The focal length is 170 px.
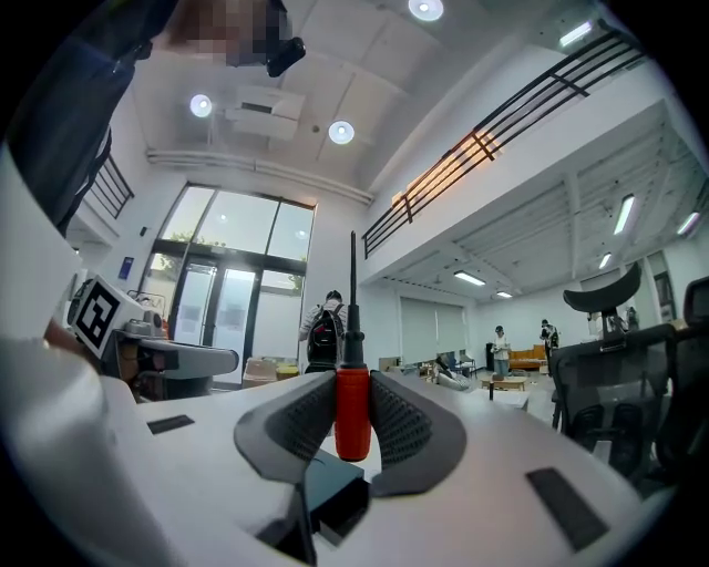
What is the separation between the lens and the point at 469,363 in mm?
4922

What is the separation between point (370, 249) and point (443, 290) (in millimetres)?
2995

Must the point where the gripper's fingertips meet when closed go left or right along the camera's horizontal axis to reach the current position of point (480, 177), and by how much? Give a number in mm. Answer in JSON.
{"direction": "right", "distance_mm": 1422}

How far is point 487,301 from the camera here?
17.645 feet

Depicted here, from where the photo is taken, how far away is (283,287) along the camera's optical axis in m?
3.408

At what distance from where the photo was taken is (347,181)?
4.481 metres

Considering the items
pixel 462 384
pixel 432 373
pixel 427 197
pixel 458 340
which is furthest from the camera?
pixel 458 340

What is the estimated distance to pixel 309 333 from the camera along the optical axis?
138.8cm

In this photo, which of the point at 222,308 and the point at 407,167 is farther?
the point at 407,167

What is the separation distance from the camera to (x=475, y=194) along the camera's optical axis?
4.907 feet

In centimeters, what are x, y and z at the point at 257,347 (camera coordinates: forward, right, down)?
(286.7, -190.3, 117.0)

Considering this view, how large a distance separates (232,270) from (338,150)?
4.156 meters

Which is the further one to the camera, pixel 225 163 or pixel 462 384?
pixel 462 384

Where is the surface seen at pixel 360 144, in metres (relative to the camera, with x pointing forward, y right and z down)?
(3.739, 0.139, -3.908)

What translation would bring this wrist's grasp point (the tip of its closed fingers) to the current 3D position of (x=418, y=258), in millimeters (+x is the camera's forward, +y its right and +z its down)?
(2714, 1116, -558)

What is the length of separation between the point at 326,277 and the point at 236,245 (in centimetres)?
210.2

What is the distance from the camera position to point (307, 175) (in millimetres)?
3605

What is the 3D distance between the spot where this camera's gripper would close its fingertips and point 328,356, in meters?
1.373

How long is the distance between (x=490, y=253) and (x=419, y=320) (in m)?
2.629

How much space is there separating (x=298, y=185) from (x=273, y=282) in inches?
102.87

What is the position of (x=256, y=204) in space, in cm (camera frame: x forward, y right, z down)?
(351.4, -244.5, -204.8)

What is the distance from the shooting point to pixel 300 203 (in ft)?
13.290

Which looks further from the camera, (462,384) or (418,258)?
(462,384)

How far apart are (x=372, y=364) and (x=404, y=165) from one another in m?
4.549

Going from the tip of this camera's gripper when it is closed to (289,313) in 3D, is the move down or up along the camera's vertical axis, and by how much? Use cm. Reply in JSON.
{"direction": "down", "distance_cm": 51.2}

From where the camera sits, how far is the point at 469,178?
5.108 ft

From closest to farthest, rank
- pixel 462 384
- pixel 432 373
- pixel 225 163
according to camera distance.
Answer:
1. pixel 225 163
2. pixel 462 384
3. pixel 432 373
